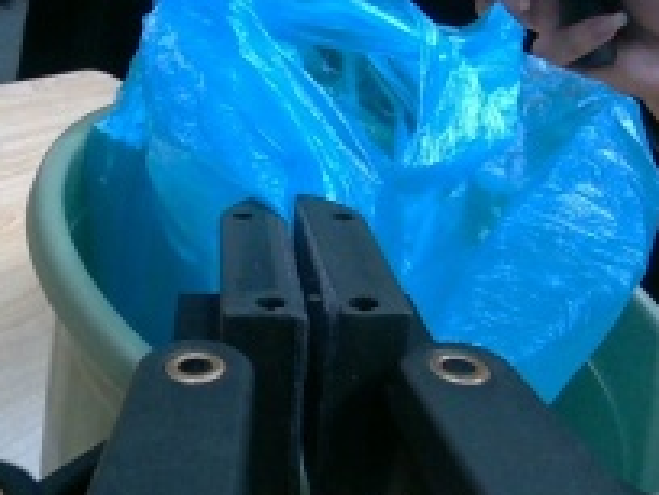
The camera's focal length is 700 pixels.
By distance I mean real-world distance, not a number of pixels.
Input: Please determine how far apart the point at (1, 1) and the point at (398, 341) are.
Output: About 2504 mm apart.
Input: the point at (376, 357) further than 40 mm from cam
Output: yes
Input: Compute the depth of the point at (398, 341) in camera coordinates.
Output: 82 mm or so.
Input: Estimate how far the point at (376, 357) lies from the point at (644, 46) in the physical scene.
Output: Best guess: 351 mm.
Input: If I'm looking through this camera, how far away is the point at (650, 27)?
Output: The depth is 373 mm.
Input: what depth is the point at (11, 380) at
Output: 369 mm or so.
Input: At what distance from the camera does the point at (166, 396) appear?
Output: It's about 67 mm away.
